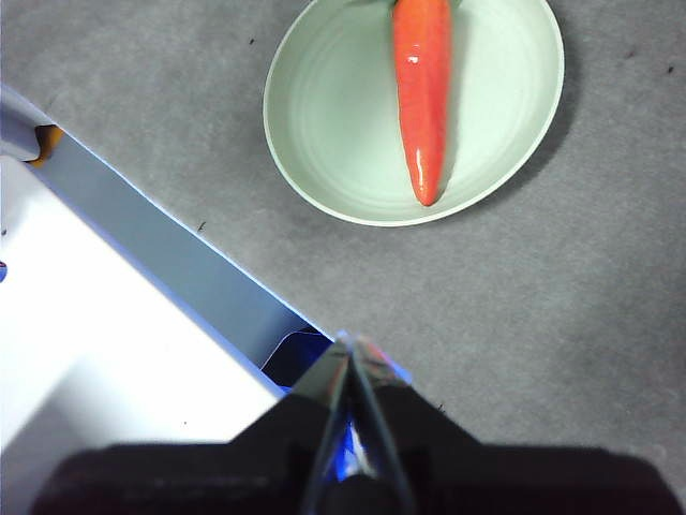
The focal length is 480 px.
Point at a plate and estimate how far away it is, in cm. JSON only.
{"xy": [332, 129], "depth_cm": 35.6}
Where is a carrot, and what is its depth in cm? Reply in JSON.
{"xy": [422, 42], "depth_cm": 30.8}
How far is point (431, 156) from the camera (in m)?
0.305
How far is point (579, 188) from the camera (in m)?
0.293
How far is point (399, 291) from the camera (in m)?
0.314
